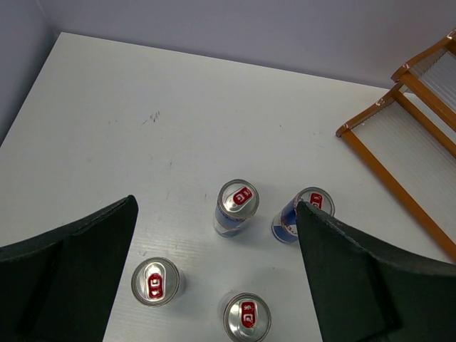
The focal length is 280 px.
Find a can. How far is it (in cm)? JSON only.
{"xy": [238, 199], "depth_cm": 34.7}
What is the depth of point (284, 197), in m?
0.495
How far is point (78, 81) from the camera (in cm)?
55.1
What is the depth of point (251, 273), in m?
0.440
